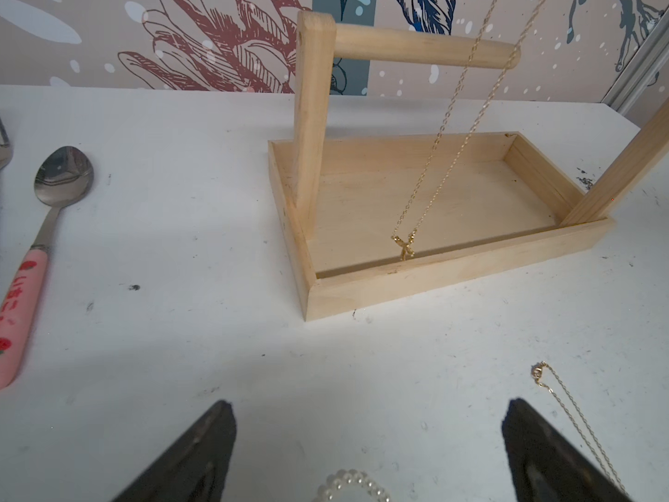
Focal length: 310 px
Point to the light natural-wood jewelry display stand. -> (454, 269)
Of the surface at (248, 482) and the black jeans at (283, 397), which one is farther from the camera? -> I can't find the black jeans in this picture.
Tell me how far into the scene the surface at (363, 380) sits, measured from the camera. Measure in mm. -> 198 mm
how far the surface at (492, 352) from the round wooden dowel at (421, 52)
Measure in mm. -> 193 mm
